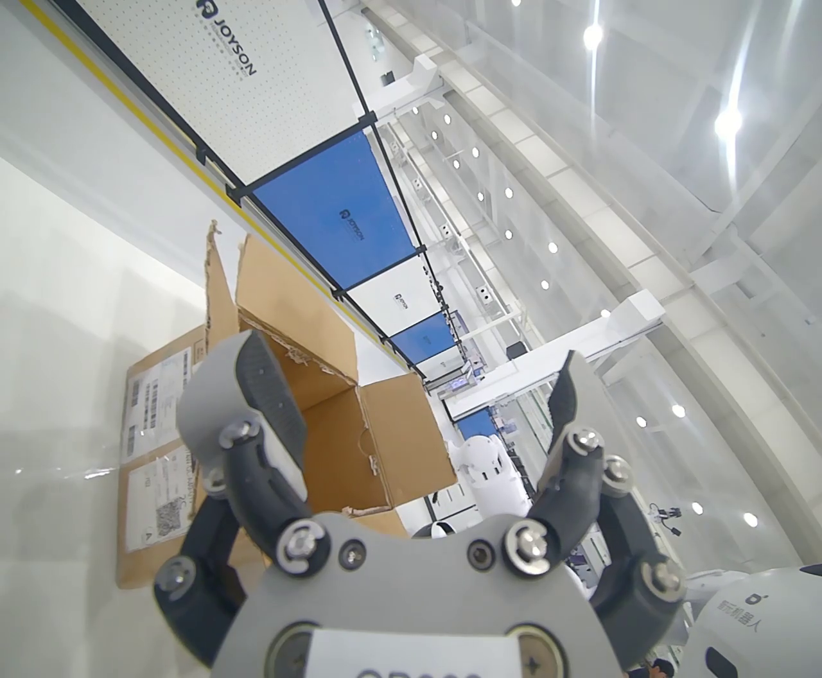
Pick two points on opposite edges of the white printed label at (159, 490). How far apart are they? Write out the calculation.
Physical span ≈ 7.4 cm
Edges: (158, 542), (161, 457)
Span in the image = √((161 − 158)² + (542 − 457)²) = 85 px
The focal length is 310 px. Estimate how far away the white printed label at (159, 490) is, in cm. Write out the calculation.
Depth = focal length × physical span ÷ span in the image = 310 × 7.4 ÷ 85 = 27.0 cm
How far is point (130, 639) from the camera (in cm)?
23.5
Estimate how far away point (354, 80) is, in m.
1.834
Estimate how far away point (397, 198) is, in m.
2.664
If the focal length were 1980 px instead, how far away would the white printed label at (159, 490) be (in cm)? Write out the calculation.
Depth = focal length × physical span ÷ span in the image = 1980 × 7.4 ÷ 85 = 172.4 cm
